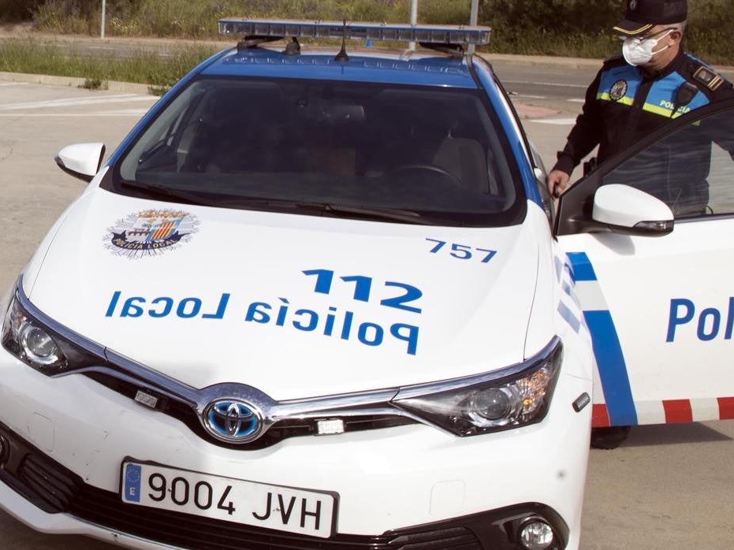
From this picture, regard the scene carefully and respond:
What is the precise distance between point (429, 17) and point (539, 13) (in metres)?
4.61

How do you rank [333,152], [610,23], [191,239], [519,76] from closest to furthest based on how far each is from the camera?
[191,239], [333,152], [519,76], [610,23]

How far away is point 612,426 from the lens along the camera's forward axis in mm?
4239

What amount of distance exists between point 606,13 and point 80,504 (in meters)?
31.2

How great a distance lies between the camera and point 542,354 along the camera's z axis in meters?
3.00

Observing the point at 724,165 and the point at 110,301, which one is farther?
the point at 724,165

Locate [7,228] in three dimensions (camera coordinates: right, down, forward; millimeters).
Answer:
(-2393, -312, 7587)

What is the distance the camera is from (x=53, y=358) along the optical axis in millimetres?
2983

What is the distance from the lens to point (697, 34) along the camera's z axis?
99.8 ft

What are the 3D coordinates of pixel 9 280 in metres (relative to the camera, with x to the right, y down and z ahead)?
(-2.00, 0.03, 6.36)

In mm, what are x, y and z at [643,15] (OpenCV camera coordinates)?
(1130, -1061, 4713)

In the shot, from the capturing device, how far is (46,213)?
8085 mm

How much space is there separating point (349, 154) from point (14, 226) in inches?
171

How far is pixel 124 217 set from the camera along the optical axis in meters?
3.57

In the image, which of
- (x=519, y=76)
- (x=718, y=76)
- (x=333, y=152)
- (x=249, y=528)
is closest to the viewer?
(x=249, y=528)

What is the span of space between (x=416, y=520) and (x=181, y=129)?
1987 mm

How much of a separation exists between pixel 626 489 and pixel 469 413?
58.1 inches

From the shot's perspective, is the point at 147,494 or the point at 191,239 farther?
the point at 191,239

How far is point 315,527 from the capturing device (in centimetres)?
275

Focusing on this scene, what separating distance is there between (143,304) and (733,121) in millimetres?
2227

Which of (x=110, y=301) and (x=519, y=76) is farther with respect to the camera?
(x=519, y=76)

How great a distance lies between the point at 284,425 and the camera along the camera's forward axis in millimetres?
2764

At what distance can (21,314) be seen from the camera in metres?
3.13
